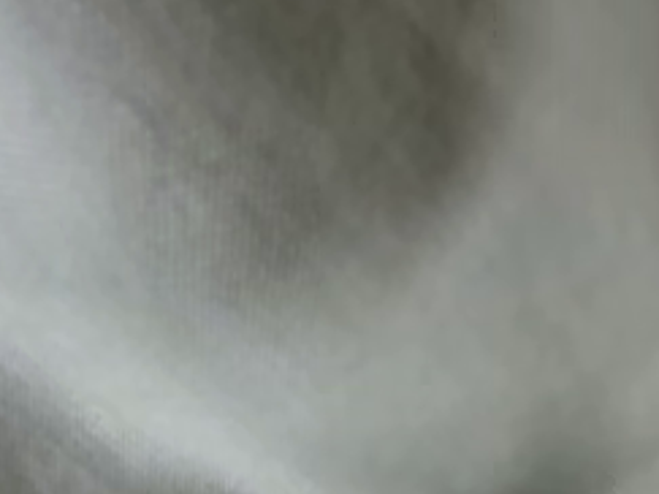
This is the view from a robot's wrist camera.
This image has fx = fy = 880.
estimated depth of pixel column 96, row 229	9.0 cm
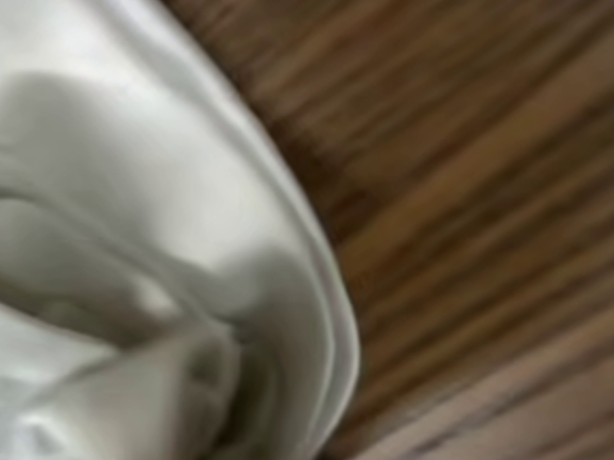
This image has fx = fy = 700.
estimated depth of pixel column 505, row 200	7.5 cm
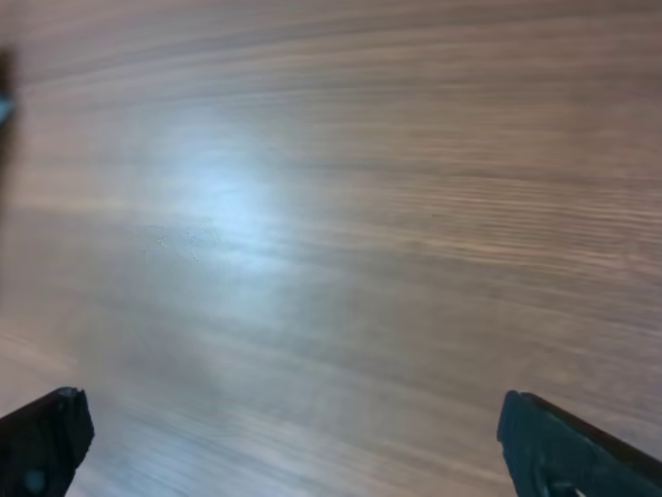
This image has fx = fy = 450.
estimated depth of pixel column 508, row 225	27.1 cm
